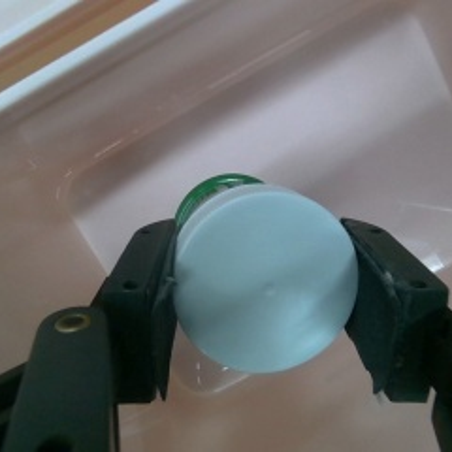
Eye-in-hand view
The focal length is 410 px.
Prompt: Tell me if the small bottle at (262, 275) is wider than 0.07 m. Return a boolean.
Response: False

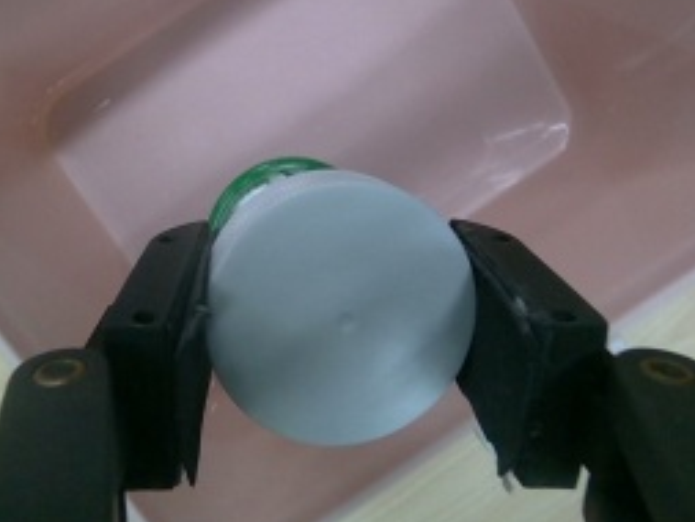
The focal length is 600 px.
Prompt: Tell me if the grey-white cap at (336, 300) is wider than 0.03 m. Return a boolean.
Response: True

